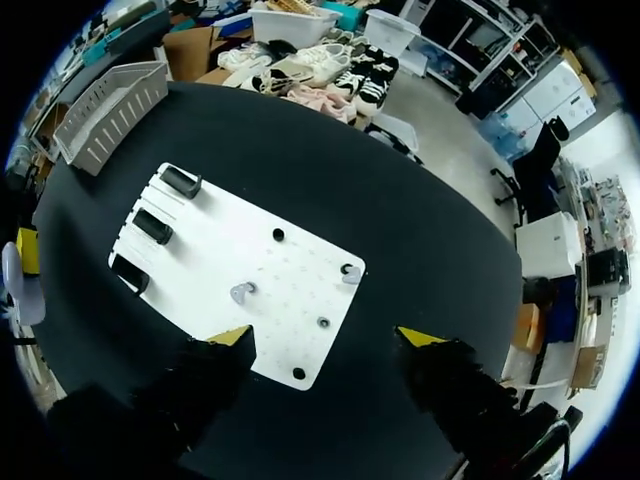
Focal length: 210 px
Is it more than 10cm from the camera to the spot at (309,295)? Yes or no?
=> Yes.
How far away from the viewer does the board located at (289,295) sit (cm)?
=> Approximately 20.9cm.
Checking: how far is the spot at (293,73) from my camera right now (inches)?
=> It's 19.7in away.
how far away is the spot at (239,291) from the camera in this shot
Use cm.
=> The camera is 17.0cm from the spot at (239,291).
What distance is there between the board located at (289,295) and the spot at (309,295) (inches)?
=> I'd say 0.8in.
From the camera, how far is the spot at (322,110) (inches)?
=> 19.4in or so.
